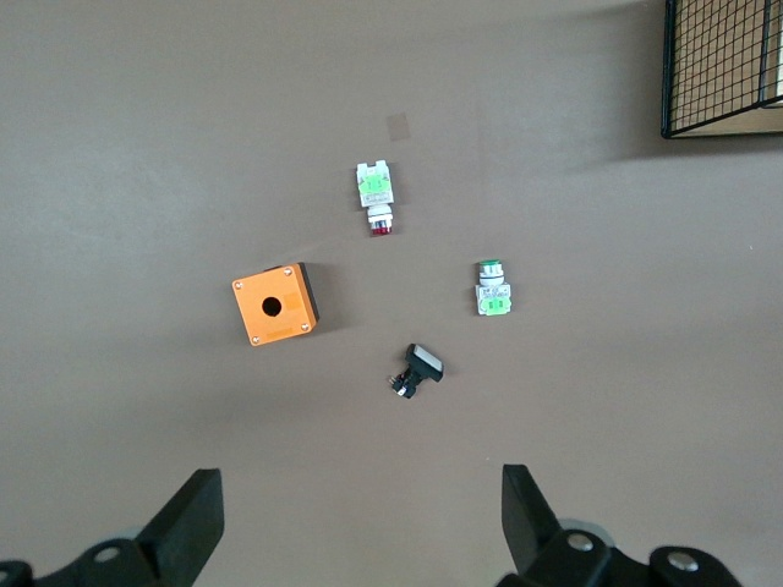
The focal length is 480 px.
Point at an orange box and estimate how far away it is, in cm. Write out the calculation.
Location: (278, 311)
Endpoints: (241, 315), (311, 294)
Size in the image = sqrt((311 - 241)**2 + (315 - 294)**2) = 73 px
Real size ~ 8.1 cm
Depth = focal length * real size / size in the image = 480 * 8.1 / 73 = 53.3 cm
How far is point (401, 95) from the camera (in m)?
0.550
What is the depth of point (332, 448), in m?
0.617
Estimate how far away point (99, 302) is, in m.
0.586
